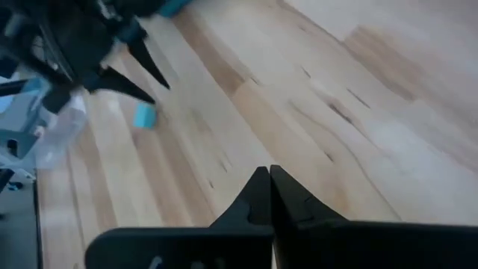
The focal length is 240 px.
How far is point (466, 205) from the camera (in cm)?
17.0
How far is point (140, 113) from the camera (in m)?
0.38
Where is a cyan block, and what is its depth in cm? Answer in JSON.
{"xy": [145, 116], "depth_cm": 37.4}
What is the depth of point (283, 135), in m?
0.26
